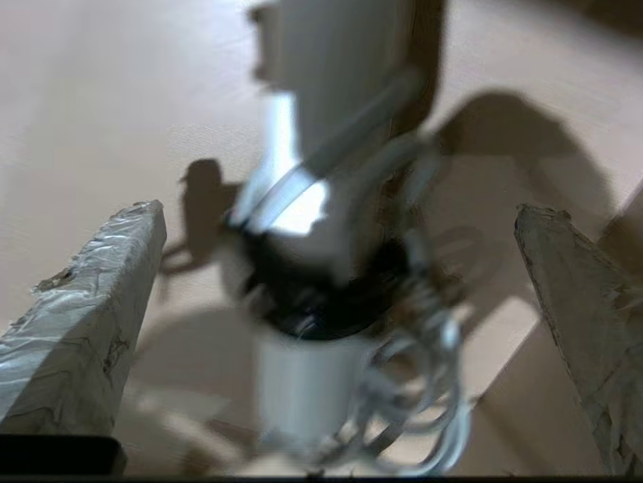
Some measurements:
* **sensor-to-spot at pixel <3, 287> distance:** 16.1cm
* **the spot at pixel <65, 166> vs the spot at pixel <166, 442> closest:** the spot at pixel <65, 166>
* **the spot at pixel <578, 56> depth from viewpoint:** 12.2cm
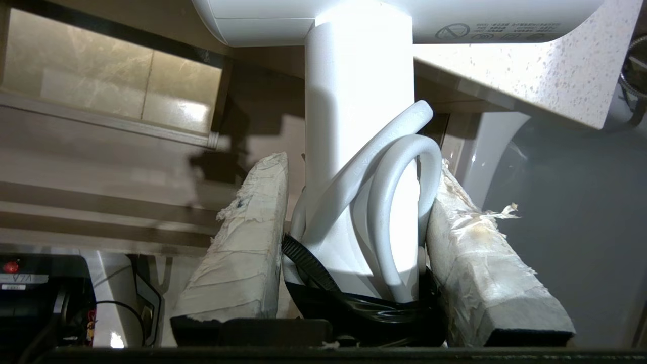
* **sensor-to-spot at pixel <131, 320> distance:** 78.3cm
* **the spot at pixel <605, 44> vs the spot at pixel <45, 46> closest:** the spot at pixel <605, 44>
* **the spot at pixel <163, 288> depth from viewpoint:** 84.0cm
